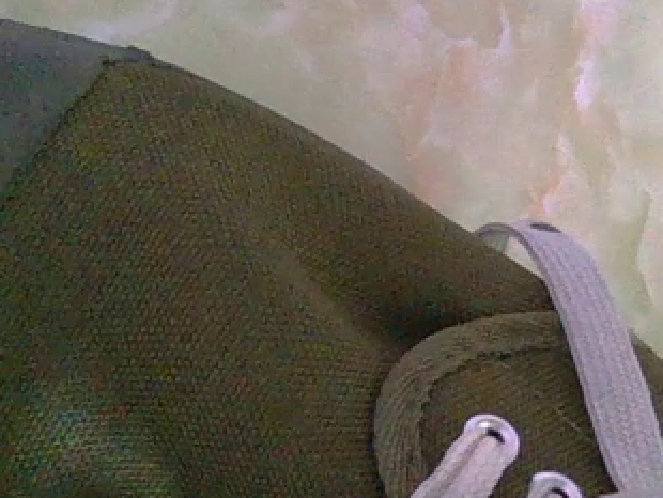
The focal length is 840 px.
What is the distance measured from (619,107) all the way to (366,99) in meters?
0.068

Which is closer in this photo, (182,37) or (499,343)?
(499,343)

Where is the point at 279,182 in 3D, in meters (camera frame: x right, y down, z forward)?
(-0.007, -0.009, 0.123)

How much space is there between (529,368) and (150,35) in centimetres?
9.7

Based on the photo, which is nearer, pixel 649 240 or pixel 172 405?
pixel 172 405

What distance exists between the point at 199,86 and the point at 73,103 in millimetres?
18

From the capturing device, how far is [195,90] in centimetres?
12.7

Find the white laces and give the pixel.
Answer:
(599,364)

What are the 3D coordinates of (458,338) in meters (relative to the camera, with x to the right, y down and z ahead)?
(0.018, 0.013, 0.120)

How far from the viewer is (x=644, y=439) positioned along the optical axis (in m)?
0.114

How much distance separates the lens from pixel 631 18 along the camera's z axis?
0.213 m

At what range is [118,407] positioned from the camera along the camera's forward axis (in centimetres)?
10.9

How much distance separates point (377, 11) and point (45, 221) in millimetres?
99

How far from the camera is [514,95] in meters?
0.193

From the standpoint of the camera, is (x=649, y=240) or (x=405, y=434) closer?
(x=405, y=434)

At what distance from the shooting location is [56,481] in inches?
4.24

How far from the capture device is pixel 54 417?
4.25 inches

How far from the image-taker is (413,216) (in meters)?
0.131
